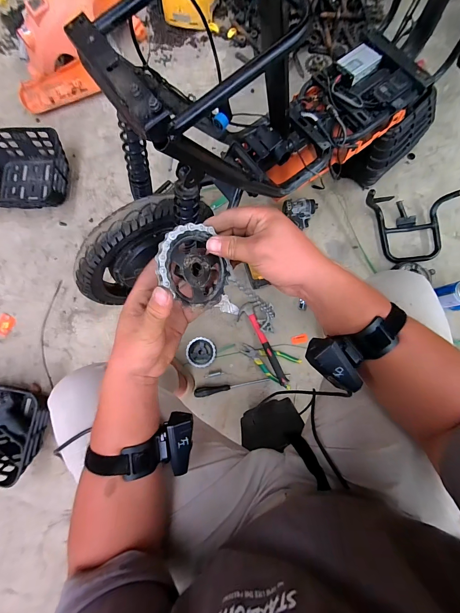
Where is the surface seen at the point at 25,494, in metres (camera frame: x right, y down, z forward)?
(-0.628, 0.580, 0.869)

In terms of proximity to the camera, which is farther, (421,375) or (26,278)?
(26,278)

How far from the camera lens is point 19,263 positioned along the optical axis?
951mm

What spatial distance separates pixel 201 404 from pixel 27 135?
105.1 cm

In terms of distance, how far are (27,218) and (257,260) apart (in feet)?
3.465

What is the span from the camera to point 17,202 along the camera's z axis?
0.910 m

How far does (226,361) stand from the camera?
0.878 m

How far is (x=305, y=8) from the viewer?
321 millimetres

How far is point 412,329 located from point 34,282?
3.575 ft

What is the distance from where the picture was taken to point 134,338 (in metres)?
0.282

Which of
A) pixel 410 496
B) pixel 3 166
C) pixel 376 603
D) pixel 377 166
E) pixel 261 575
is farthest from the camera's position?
pixel 3 166

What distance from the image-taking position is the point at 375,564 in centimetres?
21.9

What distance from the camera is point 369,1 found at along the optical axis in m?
0.893

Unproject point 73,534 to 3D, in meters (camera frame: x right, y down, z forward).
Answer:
(-0.168, 0.246, 0.302)

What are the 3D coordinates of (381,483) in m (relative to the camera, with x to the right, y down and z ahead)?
(0.200, 0.233, 0.355)

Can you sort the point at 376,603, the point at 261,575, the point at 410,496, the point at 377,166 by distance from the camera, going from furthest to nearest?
the point at 377,166 → the point at 410,496 → the point at 261,575 → the point at 376,603

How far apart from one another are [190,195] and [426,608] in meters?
0.505

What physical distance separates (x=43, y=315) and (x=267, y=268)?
0.936m

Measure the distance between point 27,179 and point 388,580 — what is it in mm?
1333

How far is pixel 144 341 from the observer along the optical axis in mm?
278

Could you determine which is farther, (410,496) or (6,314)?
(6,314)

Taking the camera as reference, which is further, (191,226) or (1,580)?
(1,580)

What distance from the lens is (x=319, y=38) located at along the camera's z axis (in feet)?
2.933
